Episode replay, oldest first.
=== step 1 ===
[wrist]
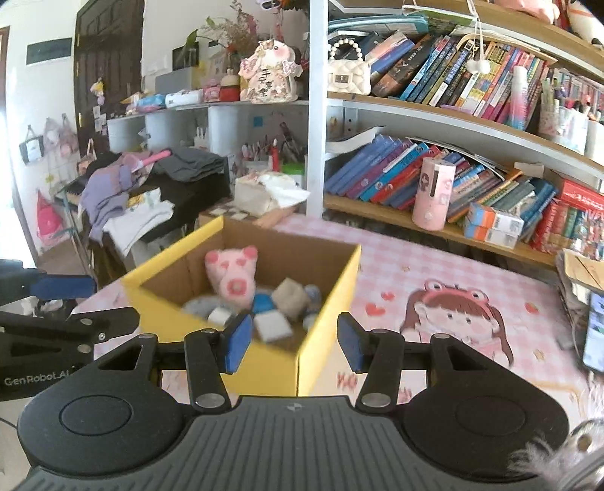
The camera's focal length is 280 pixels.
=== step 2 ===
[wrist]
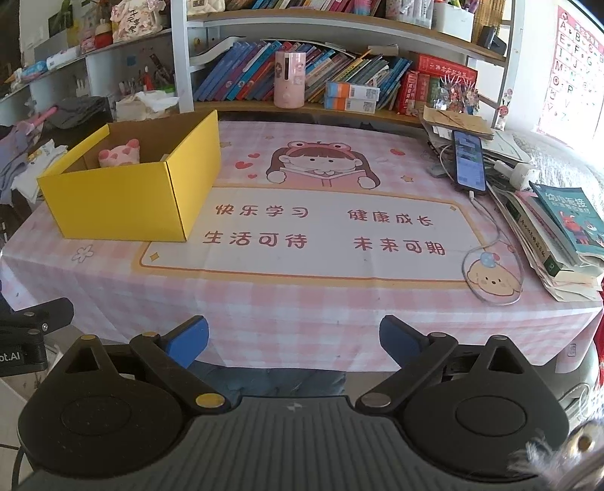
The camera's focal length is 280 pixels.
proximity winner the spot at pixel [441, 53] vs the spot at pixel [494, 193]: The spot at pixel [494, 193].
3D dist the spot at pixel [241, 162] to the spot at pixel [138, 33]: 56.0 centimetres.
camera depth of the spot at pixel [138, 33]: 52.1 centimetres.
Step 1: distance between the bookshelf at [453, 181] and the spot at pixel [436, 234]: 14.3 centimetres.
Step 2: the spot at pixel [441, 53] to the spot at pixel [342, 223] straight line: 86.1 centimetres.
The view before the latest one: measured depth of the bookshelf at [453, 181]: 60.4 centimetres.
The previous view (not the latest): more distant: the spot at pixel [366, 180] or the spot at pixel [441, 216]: The spot at pixel [366, 180].
